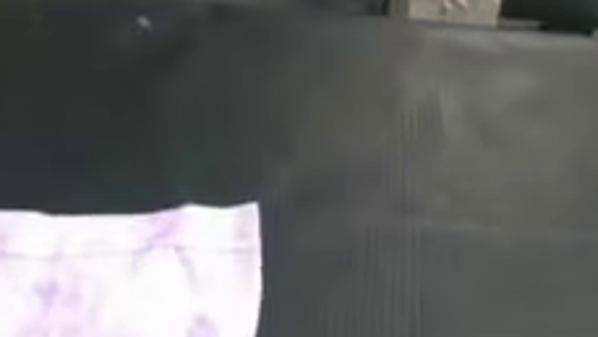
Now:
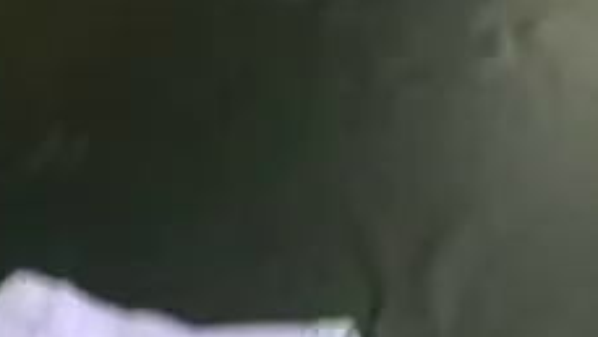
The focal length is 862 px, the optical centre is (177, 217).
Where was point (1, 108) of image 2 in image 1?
out of view
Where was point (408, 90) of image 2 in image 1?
[299, 236]
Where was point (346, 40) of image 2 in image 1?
[200, 132]
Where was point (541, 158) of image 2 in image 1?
out of view
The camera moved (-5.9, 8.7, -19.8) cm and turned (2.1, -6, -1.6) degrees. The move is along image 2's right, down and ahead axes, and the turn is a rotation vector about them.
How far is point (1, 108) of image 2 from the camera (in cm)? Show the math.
In image 1: out of view, so can't triangulate
Depth ≈ 49.7 cm
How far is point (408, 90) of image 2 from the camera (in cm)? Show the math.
In image 1: (299, 236)
Lens distortion: small
With the camera's turn undone = (299, 236) rotated by (-2.1, 6, 1.6) degrees = (392, 273)
Shift in y = 273 − 90 = 183 px
Pixels from centre = 273 − 217 = 56 px
Depth = (focal length × move down − pixels from centre × move ahead) / shift = (862 × 8.7 − 56 × (-19.8)) / 183 = (7499.4 − (-1108.8)) / 183 = 8608.2 / 183 = 47.0 cm
